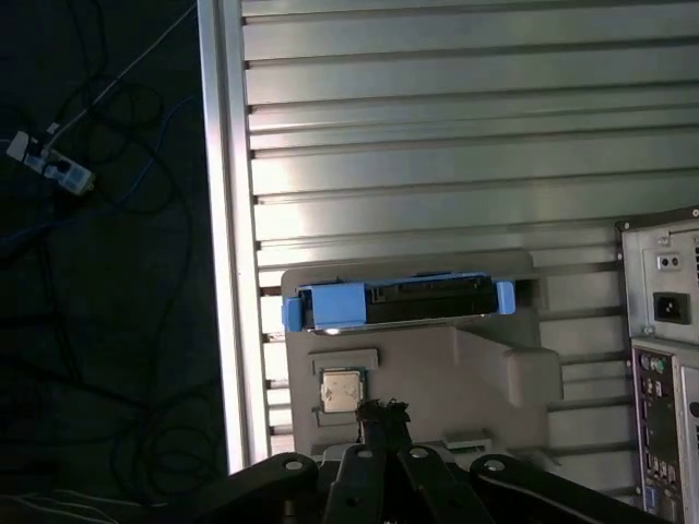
Tell me the distance from the camera to point (643, 128). Answer: 386 millimeters
In this picture, how far from the camera is point (591, 282)? Answer: 378 millimeters
How far off is point (7, 259) from whoever took this picture? Answer: 1048 millimeters
camera to point (158, 61) distance pls Answer: 1205 millimeters
What's the depth of point (91, 175) in this frame? Answer: 1176 millimeters
Distance of point (142, 391) from the lens? Answer: 1174 millimeters
What distance separates point (147, 167) from the camera? Answer: 1195 millimeters
